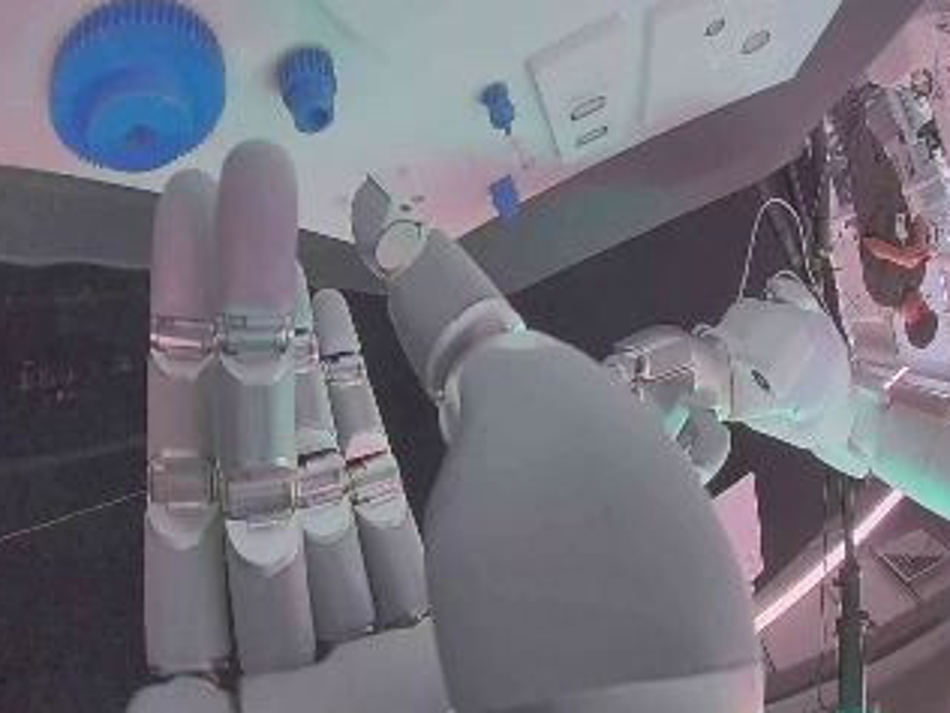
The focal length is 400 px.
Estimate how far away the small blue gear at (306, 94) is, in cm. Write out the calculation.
Real size: about 2.8 cm
Edges: (306, 46), (306, 133)
Size in the image = 133 - 46 = 87 px
Depth = focal length * real size / size in the image = 400 * 2.8 / 87 = 12.9 cm
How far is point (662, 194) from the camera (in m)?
0.471
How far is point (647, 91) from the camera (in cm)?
21.8
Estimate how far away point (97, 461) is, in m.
0.476
